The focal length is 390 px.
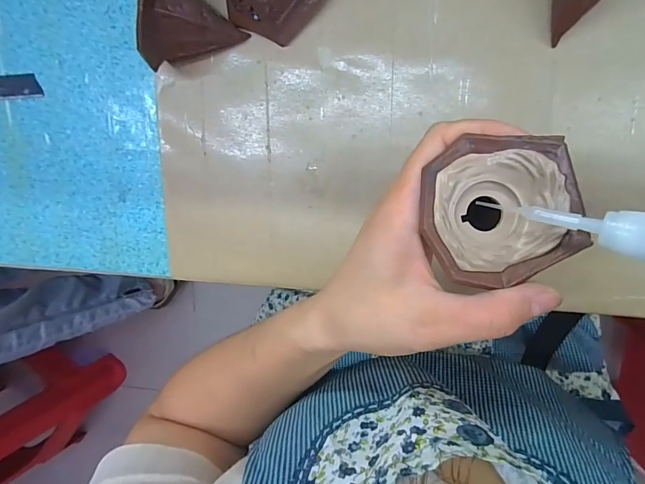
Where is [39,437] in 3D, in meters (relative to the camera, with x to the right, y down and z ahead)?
(-0.808, 0.560, 1.184)

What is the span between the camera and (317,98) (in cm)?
27.3

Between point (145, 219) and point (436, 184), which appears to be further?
point (145, 219)

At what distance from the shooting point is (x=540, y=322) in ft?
1.174

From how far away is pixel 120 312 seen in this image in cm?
98.7

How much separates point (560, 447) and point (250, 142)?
30.0 cm

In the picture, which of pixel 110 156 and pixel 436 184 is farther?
pixel 110 156

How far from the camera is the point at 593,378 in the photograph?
338mm

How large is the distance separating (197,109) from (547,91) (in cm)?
24.1

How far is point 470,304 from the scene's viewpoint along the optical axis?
6.32 inches

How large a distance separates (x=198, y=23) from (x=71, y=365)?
132.5 cm

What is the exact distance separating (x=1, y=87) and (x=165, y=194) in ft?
0.522

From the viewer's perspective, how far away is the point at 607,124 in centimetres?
23.4

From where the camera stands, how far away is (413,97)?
0.260 metres

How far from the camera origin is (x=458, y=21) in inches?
9.58

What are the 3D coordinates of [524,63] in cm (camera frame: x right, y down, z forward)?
(12.8, -11.3, 24.0)

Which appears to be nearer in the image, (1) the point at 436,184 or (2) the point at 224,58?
(1) the point at 436,184

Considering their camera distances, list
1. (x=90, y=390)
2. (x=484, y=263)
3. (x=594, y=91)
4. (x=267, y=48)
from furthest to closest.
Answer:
1. (x=90, y=390)
2. (x=267, y=48)
3. (x=594, y=91)
4. (x=484, y=263)

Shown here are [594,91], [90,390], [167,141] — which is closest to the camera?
[594,91]

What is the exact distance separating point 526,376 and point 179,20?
36.3cm

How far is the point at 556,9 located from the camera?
0.714ft

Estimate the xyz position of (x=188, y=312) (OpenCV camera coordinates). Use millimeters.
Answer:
(-409, 218, 1245)

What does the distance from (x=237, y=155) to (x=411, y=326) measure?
191mm
